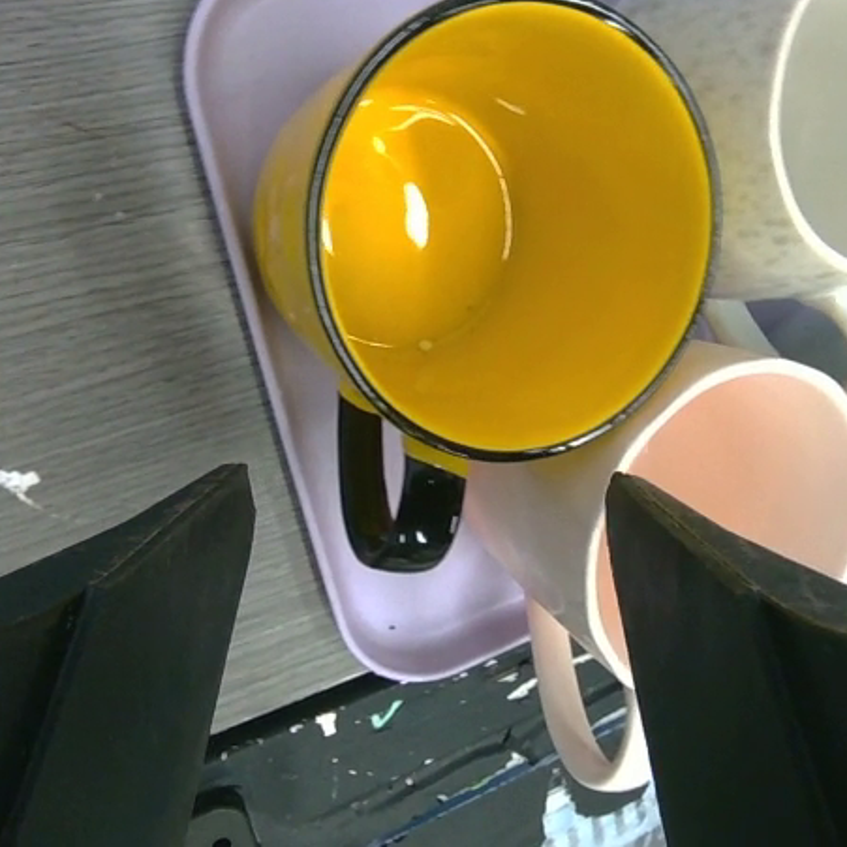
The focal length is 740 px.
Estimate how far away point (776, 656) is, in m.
0.076
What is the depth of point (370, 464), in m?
0.190
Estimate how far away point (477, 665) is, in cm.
26.8
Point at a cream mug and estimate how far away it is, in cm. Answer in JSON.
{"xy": [752, 438], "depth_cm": 21.1}
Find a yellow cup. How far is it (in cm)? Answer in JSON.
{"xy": [485, 209], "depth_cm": 20.8}
